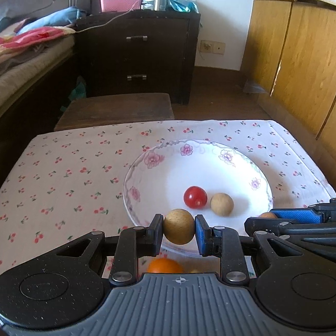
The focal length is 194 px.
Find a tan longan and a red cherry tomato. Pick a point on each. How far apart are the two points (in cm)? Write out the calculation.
Tan longan: at (221, 204), depth ≈ 21.8 cm
Red cherry tomato: at (195, 197), depth ≈ 22.3 cm
Difference in the image plane ≈ 3.1 cm
Depth difference = 22.3 - 21.8 = 0.5 cm
Straight-line distance = sqrt(difference in the image plane^2 + depth difference^2) = sqrt(3.1^2 + 0.5^2) = 3.1 cm
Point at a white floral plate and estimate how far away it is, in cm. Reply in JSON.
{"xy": [155, 178], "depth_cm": 25.9}
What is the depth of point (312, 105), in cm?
66.0
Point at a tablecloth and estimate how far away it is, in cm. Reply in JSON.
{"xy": [65, 176], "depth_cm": 26.1}
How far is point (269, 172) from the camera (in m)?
0.297
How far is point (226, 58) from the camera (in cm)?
115.0
